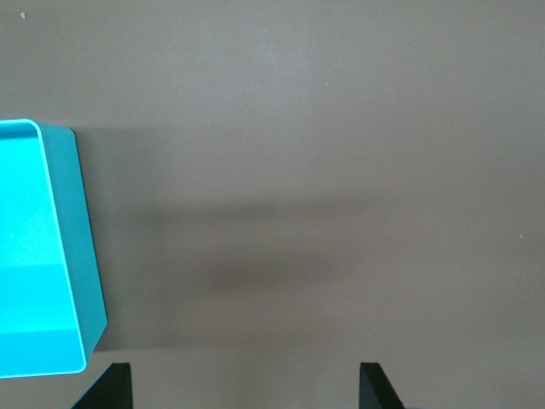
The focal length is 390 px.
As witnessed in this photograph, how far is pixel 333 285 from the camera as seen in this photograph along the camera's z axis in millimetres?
589

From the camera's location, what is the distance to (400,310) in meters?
0.602

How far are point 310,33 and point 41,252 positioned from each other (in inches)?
19.31

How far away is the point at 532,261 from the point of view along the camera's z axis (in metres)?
0.591

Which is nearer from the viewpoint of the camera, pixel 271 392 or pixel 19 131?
pixel 19 131

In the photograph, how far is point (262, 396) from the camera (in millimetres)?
627

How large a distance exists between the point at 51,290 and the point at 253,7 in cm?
49.7

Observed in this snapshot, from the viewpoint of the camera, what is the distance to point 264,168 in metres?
0.547

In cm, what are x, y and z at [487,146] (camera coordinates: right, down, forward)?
(30.6, -8.3, 55.2)

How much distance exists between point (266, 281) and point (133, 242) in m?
0.206

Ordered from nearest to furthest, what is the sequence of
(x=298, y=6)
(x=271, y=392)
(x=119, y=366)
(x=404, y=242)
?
(x=119, y=366) < (x=298, y=6) < (x=404, y=242) < (x=271, y=392)

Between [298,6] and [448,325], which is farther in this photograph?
[448,325]

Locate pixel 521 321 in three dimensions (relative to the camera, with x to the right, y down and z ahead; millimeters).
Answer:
(404, 190, 614)

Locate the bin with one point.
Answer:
(84,279)

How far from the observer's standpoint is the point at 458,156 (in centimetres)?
55.3

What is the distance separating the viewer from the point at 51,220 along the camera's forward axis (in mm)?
552

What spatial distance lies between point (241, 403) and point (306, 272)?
0.837 ft

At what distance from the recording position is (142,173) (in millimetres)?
543
